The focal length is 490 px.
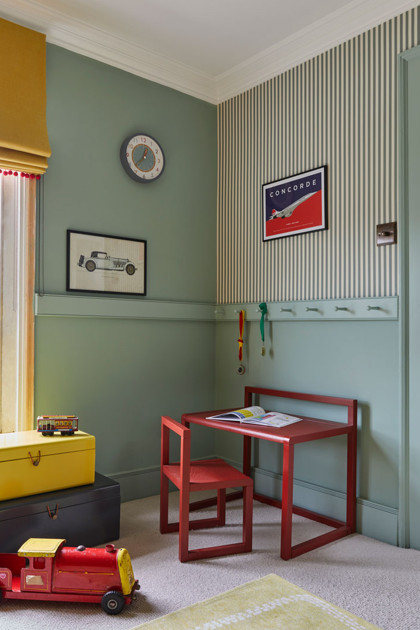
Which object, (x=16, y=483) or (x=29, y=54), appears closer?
(x=16, y=483)

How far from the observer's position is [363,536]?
98.4 inches

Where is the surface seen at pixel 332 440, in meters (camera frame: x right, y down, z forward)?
(0.68, 0.70, 2.71)

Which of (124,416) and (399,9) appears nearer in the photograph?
(399,9)

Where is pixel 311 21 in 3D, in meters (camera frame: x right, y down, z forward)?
(0.57, -1.64, 2.79)

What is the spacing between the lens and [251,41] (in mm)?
3002

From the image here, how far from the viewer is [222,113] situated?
353 centimetres

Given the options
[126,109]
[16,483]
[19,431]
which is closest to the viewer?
[16,483]

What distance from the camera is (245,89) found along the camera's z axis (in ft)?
11.0

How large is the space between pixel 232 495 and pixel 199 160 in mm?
2257

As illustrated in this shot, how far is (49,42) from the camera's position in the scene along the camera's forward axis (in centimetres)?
274

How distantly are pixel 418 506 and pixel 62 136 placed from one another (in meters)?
2.69

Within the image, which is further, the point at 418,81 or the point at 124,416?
the point at 124,416

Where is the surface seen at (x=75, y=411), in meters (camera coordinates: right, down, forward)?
(-0.77, 0.56, 2.81)

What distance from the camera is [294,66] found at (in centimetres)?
301

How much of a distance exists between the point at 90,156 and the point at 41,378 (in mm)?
1316

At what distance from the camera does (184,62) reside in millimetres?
3225

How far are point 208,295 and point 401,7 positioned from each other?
6.45 ft

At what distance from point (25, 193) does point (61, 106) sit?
554 millimetres

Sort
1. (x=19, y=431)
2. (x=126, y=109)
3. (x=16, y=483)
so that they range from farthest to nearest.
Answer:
(x=126, y=109) → (x=19, y=431) → (x=16, y=483)

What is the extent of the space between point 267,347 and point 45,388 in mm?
1364

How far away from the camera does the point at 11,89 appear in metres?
2.53

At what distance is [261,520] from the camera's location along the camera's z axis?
269 cm
